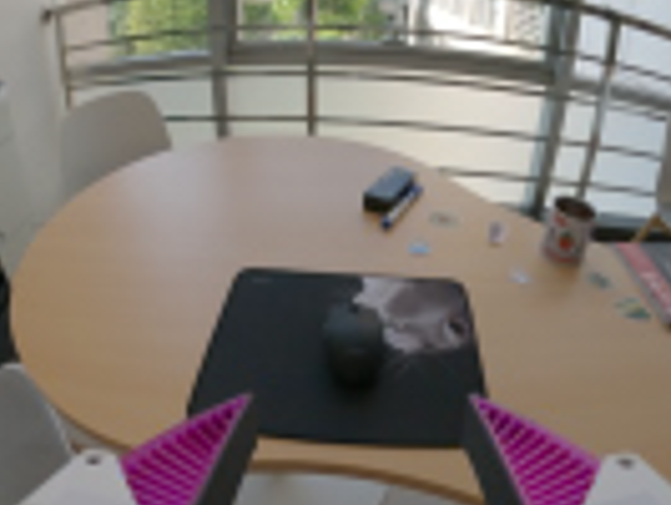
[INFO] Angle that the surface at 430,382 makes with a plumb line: 89 deg
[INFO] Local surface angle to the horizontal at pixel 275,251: 0 deg
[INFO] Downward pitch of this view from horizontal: 36 deg
